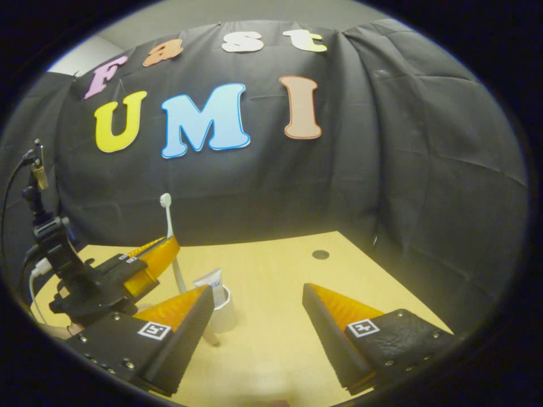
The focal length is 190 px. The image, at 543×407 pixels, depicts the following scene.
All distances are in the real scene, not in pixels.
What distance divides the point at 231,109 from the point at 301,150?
12.93 inches

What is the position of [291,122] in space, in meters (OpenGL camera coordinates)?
(0.078, 0.347, -0.632)

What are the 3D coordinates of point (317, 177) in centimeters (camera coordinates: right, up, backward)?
(18.2, 11.9, -70.5)

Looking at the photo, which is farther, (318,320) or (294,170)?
(294,170)

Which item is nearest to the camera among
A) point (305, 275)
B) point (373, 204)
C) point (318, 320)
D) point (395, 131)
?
point (318, 320)

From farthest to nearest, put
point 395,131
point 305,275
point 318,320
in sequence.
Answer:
point 395,131 > point 305,275 > point 318,320

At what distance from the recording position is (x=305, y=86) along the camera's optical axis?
600 millimetres

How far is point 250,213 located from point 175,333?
0.64m

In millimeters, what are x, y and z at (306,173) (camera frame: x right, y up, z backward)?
(136, 131, -696)

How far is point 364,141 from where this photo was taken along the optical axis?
2.108 feet

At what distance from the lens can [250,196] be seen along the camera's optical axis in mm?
683

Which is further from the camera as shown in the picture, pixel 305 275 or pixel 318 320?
pixel 305 275

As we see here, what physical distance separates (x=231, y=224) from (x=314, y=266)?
37.4cm

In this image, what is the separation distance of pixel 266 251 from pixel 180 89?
81.9 centimetres

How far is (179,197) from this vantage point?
0.65 metres

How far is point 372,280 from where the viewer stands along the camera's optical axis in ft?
1.21

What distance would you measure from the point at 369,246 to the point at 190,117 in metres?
1.02

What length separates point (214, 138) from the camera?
62.1 cm

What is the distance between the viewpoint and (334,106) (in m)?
0.63

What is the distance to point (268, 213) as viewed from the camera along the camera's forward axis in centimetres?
70.8

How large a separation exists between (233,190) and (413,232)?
711 mm

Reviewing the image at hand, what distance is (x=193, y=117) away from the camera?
23.49 inches

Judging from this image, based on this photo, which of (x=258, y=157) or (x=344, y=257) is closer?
(x=344, y=257)
